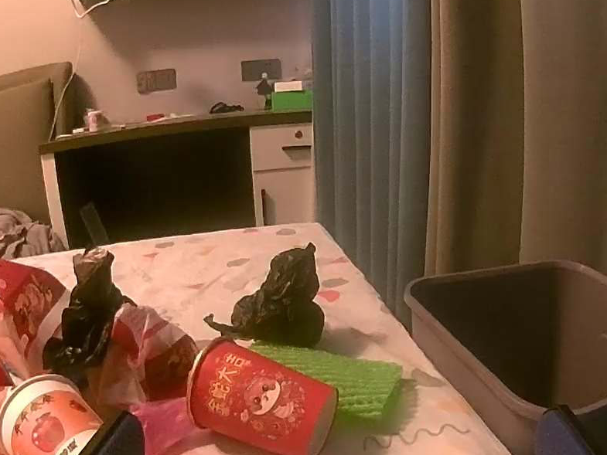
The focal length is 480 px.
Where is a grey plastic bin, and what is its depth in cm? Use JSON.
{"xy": [530, 337], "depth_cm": 52.2}
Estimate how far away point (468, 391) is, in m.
0.344
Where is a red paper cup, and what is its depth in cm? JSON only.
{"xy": [246, 397], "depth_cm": 27.9}
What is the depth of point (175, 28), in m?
1.757
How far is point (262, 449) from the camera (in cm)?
30.7
